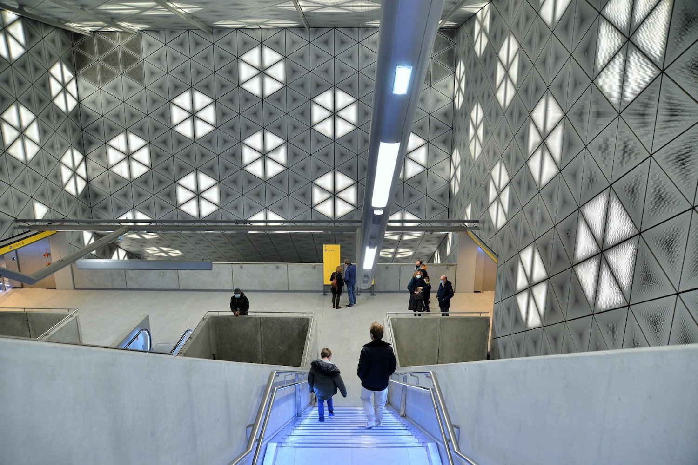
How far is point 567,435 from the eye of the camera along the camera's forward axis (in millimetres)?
2910

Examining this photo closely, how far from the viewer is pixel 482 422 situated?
473 cm

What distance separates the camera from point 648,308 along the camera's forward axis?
6203mm

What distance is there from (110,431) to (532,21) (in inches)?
455

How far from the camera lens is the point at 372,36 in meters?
18.6

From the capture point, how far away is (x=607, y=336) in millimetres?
7160

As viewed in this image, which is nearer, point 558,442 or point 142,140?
point 558,442

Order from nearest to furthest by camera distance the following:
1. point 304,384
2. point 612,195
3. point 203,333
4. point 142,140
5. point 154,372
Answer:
point 154,372, point 612,195, point 304,384, point 203,333, point 142,140

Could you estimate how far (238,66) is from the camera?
19234 millimetres

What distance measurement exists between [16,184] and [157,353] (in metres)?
18.3

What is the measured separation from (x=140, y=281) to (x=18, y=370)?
1705 centimetres

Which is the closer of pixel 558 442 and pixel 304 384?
pixel 558 442

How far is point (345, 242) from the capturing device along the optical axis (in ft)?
73.8

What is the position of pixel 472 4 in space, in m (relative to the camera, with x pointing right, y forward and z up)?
(4.10, 14.38, 7.56)

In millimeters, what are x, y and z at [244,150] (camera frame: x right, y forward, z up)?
(-4830, 20141, 3825)

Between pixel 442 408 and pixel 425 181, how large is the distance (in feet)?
51.7

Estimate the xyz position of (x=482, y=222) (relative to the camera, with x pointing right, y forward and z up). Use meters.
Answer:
(4.54, 14.72, 0.33)

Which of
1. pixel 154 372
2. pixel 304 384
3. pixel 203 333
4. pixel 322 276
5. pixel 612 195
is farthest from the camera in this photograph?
pixel 322 276

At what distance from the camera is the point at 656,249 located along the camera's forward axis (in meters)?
6.09

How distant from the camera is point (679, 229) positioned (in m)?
5.69

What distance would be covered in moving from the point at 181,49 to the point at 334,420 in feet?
56.5

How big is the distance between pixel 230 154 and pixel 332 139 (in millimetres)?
4845
